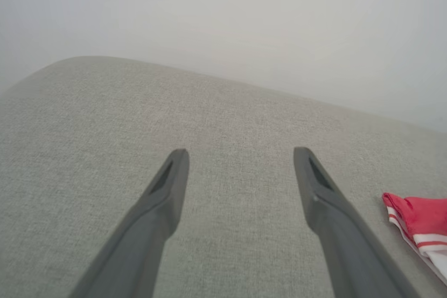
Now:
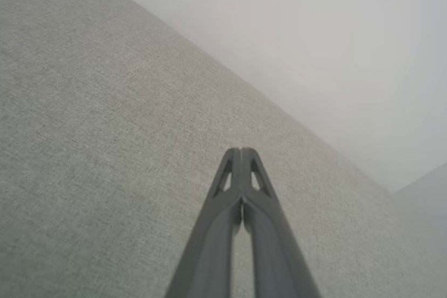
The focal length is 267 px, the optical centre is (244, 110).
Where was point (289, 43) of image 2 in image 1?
[292, 32]
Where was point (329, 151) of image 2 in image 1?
[370, 121]
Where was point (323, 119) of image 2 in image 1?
[358, 89]
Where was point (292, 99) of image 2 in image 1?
[318, 83]
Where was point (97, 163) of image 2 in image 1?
hidden
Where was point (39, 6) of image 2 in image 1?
[59, 103]
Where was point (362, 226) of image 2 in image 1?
[433, 186]
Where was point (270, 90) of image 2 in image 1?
[293, 83]
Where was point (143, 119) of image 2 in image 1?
hidden
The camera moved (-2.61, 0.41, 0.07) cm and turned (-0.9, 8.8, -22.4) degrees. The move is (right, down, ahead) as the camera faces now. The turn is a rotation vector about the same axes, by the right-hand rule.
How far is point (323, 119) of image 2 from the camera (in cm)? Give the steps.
In image 1: (358, 89)
Lens distortion: small
With the camera's turn undone = (358, 89) rotated by (0.9, -8.8, 22.4) degrees = (313, 121)
Disparity in x = 313 - 323 = -10 px
Pixels from centre = 313 - 244 = 69 px
Depth = (focal length * move right - pixels from centre * move ahead) / disparity = (267 * (-2.61) - 69 * 0.07) / (-10) = (-696.87 - 4.83) / (-10) = -701.7 / (-10) = 70.2 cm
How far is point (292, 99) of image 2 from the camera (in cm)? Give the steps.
In image 1: (318, 83)
Lens distortion: small
With the camera's turn undone = (318, 83) rotated by (0.9, -8.8, 22.4) degrees = (282, 101)
Disparity in x = 282 - 292 = -10 px
Pixels from centre = 282 - 244 = 38 px
Depth = (focal length * move right - pixels from centre * move ahead) / disparity = (267 * (-2.61) - 38 * 0.07) / (-10) = (-696.87 - 2.66) / (-10) = -699.53 / (-10) = 70.0 cm
